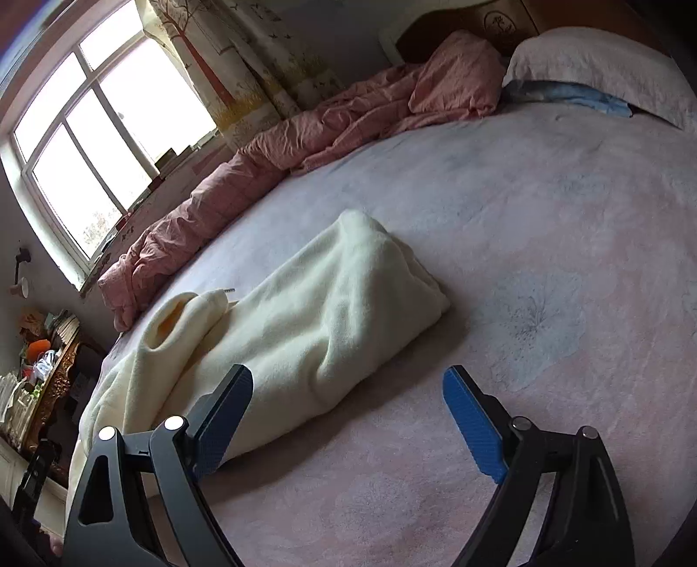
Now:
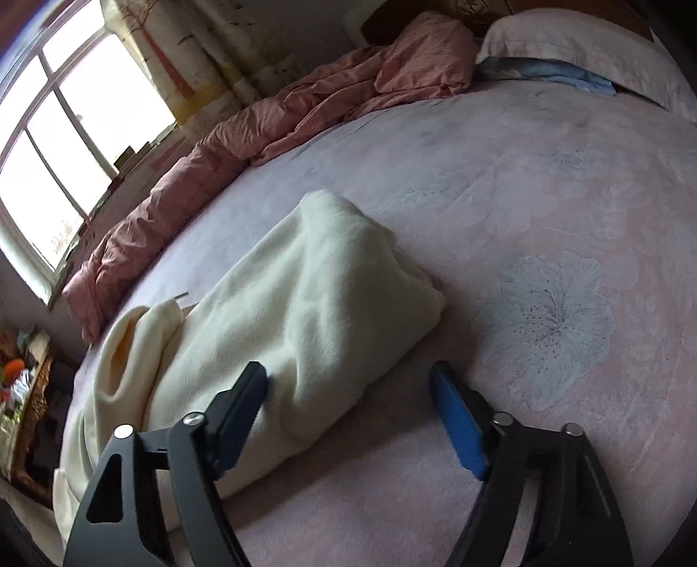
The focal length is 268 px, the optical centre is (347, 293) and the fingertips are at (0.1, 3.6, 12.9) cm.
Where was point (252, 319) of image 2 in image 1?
[296, 309]
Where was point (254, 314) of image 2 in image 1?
[298, 305]
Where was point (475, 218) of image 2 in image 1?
[483, 238]
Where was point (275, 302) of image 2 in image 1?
[316, 297]
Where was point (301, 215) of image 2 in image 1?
[339, 229]
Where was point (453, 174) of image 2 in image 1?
[470, 198]
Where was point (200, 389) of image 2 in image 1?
[246, 358]
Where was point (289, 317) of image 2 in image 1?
[327, 306]
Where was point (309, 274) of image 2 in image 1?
[343, 274]
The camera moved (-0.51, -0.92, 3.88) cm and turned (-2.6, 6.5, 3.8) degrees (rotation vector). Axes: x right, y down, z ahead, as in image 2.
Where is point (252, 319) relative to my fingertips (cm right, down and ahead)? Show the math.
In image 1: (296, 309)
Lens distortion: too large to triangulate
Estimated depth ≈ 15.7 cm
Right of the camera ≈ -5.8 cm
Down from the camera ≈ 1.6 cm
From the fingertips = (right, down, depth) − fingertips = (-5.8, 1.6, 15.7) − (0.1, 3.6, 12.9) = (-5.9, -2.0, 2.8) cm
Would closing now pinch that exact spot? no
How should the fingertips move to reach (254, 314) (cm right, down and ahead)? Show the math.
In image 1: (298, 305)
Lens distortion: small
With the camera's turn undone = (298, 305) rotated by (2.6, -6.5, -3.8) degrees = (266, 297)
Shift in y = 297 − 314 = -17 px
Pixels from centre = 297 − 293 = 4 px
Depth = (focal length × move down − pixels from centre × move ahead) ÷ shift = (268 × (-0.92) − 4 × 3.88) ÷ (-17) = (-246.56 − 15.52) ÷ (-17) = -262.08 ÷ (-17) = 15.4 cm
Right of the camera ≈ -5.6 cm
Down from the camera ≈ 1.2 cm
From the fingertips = (right, down, depth) − fingertips = (-5.6, 1.2, 15.4) − (0.1, 3.6, 12.9) = (-5.7, -2.4, 2.5) cm
Would closing now pinch that exact spot? no
